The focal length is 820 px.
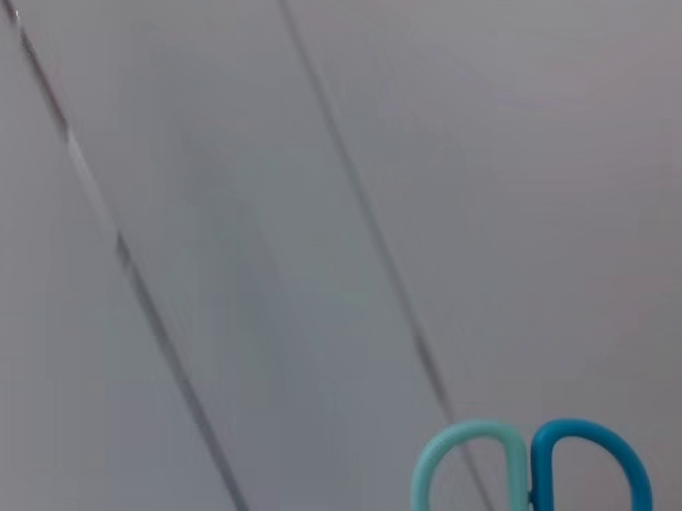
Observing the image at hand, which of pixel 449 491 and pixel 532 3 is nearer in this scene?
pixel 532 3

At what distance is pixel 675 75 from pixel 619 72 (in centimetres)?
2.6

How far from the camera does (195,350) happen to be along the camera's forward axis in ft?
2.72

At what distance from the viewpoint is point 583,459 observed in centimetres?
49.9

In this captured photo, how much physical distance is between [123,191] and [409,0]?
434 millimetres

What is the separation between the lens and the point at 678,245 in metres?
0.40

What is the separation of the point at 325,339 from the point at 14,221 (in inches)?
14.06

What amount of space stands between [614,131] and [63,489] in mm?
643

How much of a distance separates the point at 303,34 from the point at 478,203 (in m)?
0.16

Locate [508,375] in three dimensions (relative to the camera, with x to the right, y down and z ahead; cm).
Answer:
(10.4, 7.5, 51.6)

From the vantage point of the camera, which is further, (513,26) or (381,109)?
(381,109)

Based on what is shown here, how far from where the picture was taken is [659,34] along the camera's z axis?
1.205 ft

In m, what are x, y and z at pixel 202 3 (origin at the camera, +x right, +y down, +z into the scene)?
(-0.100, -0.182, 0.603)

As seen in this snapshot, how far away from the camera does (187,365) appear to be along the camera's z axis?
33.92 inches

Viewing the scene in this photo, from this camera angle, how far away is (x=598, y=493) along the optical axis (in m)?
0.50

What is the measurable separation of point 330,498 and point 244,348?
157mm

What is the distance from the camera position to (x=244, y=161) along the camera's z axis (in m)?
0.64

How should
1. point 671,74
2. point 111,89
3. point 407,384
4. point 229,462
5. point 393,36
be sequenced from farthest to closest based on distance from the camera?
1. point 229,462
2. point 111,89
3. point 407,384
4. point 393,36
5. point 671,74

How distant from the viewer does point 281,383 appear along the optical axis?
731mm

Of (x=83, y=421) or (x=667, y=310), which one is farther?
(x=83, y=421)

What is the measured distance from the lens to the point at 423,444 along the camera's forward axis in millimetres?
608

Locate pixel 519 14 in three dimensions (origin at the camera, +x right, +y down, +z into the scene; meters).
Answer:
(0.087, -0.119, 0.413)

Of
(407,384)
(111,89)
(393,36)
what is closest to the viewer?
(393,36)
